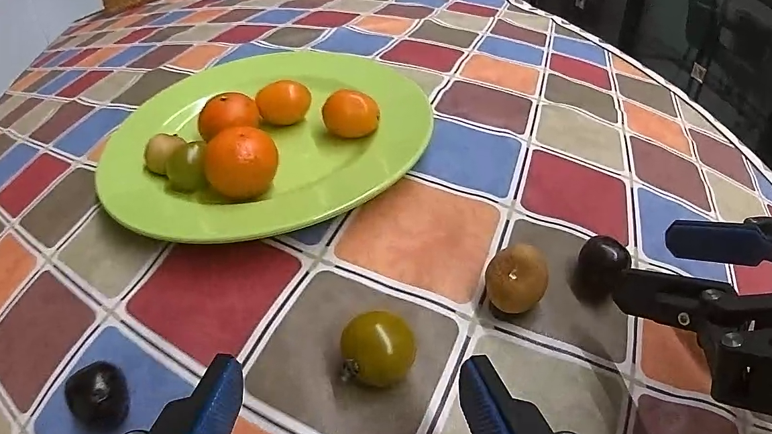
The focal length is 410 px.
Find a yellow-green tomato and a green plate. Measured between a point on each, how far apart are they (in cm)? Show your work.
Yellow-green tomato: at (375, 340), depth ≈ 13.7 cm
Green plate: at (327, 174), depth ≈ 22.5 cm
Offset in the image plane ≈ 7.7 cm
Depth offset = 22.5 - 13.7 = 8.8 cm
Straight-line distance = sqrt(offset in the image plane^2 + depth offset^2) = sqrt(7.7^2 + 8.8^2) = 11.7 cm
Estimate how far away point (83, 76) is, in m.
0.417
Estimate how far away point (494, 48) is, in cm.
37.2
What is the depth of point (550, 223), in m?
0.201
